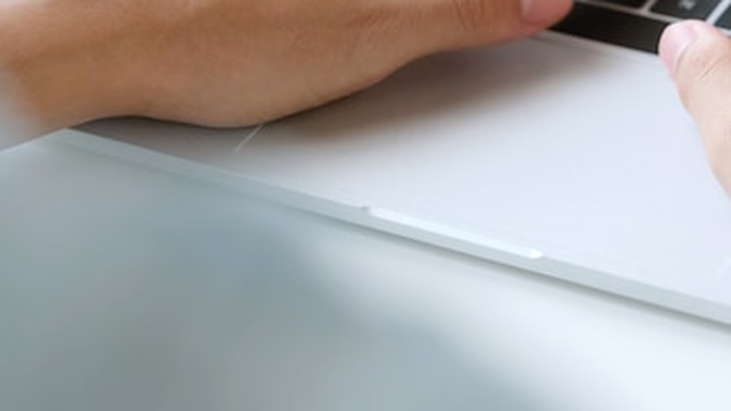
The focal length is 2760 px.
(1) Give me the range from the camera to the laptop key @ (612, 26).
Solution: 843mm.
(2) Estimate the real-world distance between the laptop key @ (612, 26) and point (491, 302).
Solution: They're about 122mm apart.
(3) In this photo, does point (652, 88) lie less than 640mm from the point the shot was taken from?
Solution: No.
(4) What's the range from the camera to point (491, 302)?
Solution: The camera is 753mm from point (491, 302).
(5) Point (567, 46) is how far from the camera?
Solution: I'd estimate 835mm.
